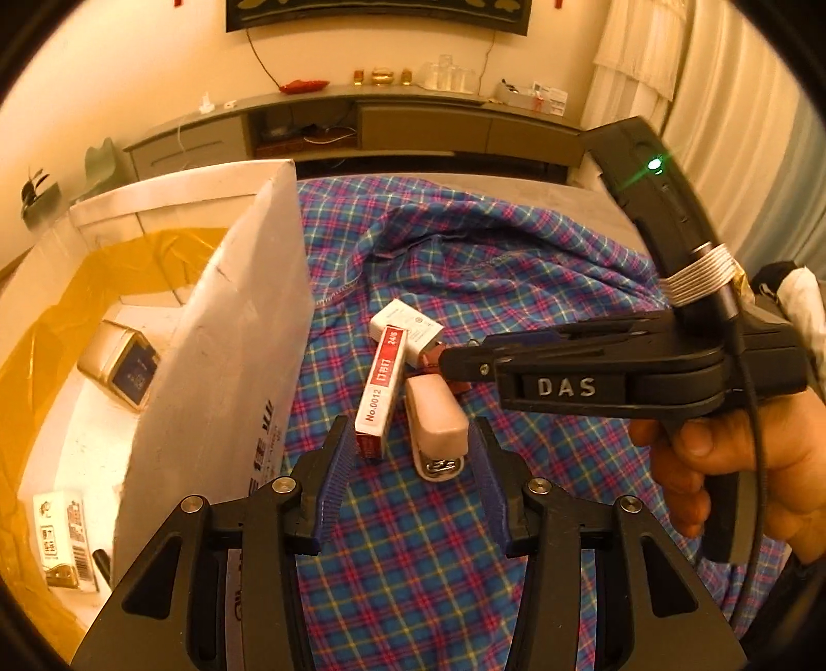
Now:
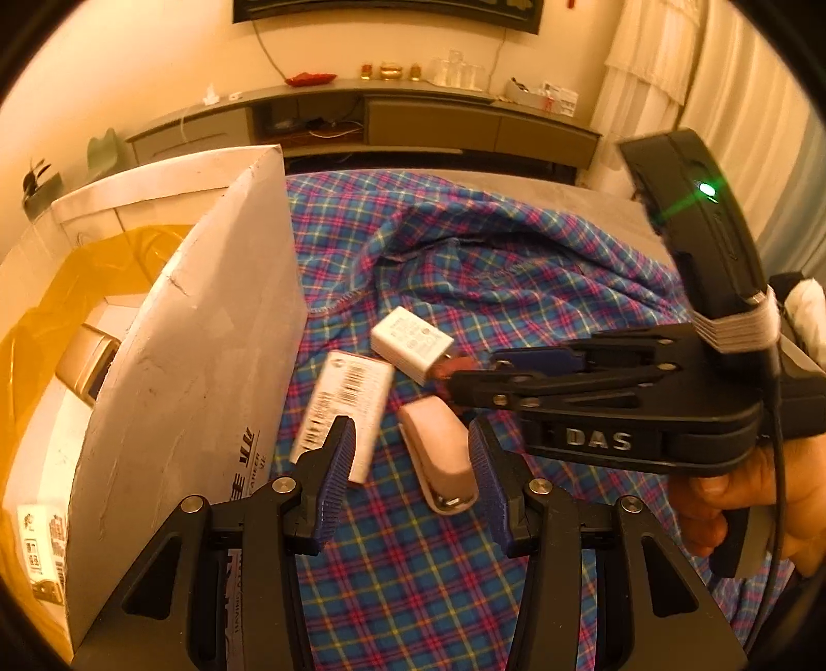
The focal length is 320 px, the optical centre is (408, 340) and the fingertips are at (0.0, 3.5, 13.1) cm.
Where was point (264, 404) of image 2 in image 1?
[282, 383]
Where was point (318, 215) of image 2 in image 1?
[314, 218]
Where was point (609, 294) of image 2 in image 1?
[584, 281]
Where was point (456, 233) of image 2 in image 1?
[438, 230]
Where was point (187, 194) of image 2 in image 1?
[209, 200]
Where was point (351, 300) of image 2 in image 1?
[344, 292]
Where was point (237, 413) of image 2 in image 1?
[261, 392]
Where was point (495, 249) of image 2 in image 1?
[476, 244]
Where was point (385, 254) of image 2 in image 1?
[374, 252]
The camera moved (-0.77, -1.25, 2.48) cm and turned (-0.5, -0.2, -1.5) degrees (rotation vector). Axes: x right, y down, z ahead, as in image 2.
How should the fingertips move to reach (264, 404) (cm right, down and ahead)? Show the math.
Same point in image 1: (282, 383)
Lens distortion: too large to triangulate
Depth by eye ~ 14.2 cm
Right of the camera ~ -7.0 cm
Down from the camera ~ 3.1 cm
Offset = (right, down, depth) - fingertips = (-7.0, 3.1, 14.2) - (0.0, 3.5, 13.1) = (-7.0, -0.4, 1.1) cm
Is that point where the fingertips would close? no
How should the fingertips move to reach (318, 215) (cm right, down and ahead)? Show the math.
Same point in image 1: (314, 218)
Lens distortion: small
With the camera's turn undone = (314, 218) rotated by (0.5, 0.2, 1.5) degrees = (318, 213)
Parallax in y = 213 - 215 = -2 px, too small to triangulate
Depth by eye ~ 24.4 cm
Right of the camera ~ -7.5 cm
Down from the camera ~ -10.4 cm
Offset = (right, down, depth) - fingertips = (-7.5, -10.4, 24.4) - (0.0, 3.5, 13.1) = (-7.5, -13.9, 11.3) cm
Is that point where the fingertips would close? no
